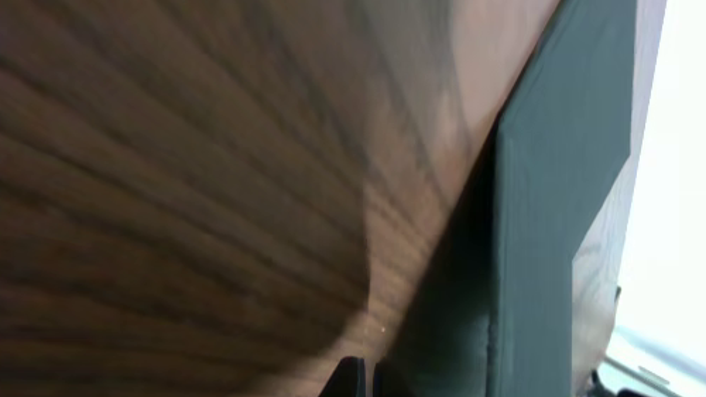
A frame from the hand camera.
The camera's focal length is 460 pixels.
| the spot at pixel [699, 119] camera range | 0.308 metres |
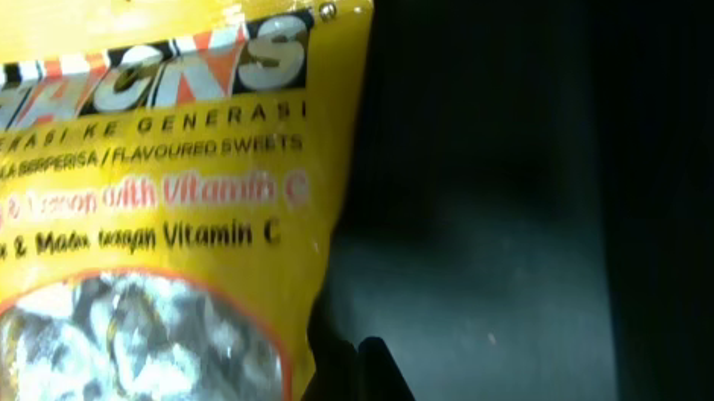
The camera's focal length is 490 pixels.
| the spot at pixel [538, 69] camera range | 0.118 metres |
